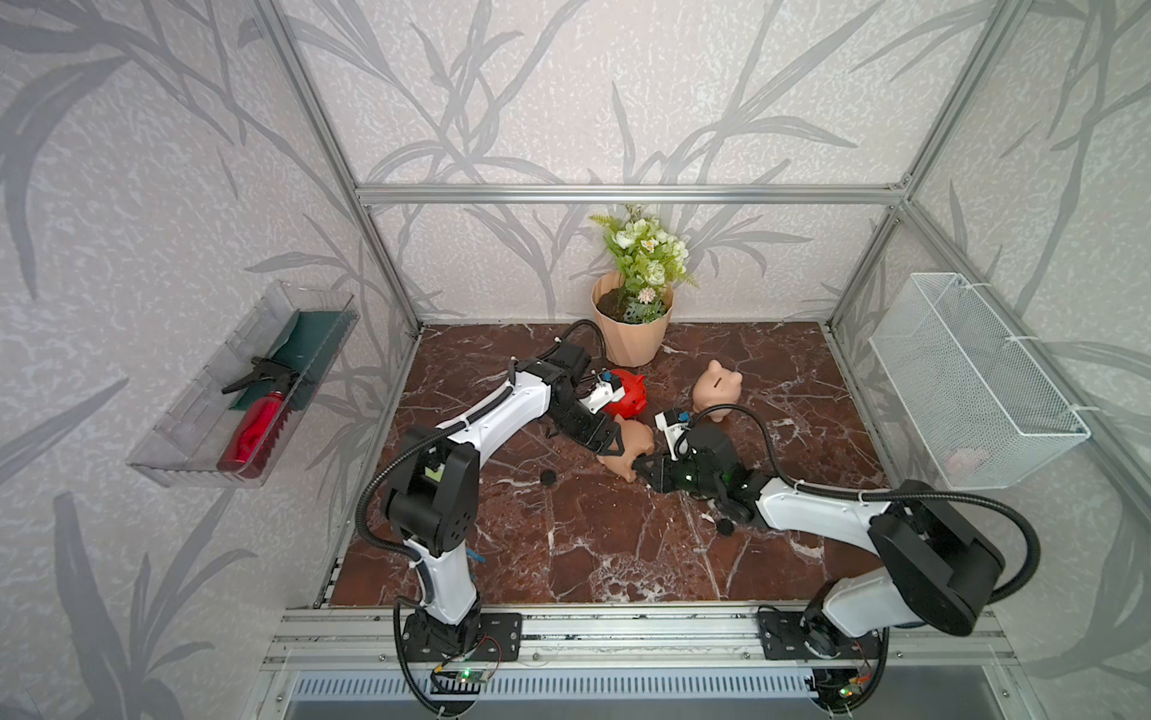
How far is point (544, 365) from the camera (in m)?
0.69
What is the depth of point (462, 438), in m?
0.51
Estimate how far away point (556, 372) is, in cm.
67.1
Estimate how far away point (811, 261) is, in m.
1.13
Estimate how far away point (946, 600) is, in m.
0.43
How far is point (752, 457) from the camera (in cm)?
97.1
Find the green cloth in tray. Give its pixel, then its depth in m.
(308, 341), 0.763 m
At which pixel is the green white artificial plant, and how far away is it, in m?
(648, 272), 0.940 m
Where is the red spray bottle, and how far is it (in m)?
(266, 428), 0.579 m
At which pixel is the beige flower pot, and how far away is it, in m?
(633, 324), 0.980 m
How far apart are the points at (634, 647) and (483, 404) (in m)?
0.50
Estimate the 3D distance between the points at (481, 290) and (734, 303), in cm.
69.6
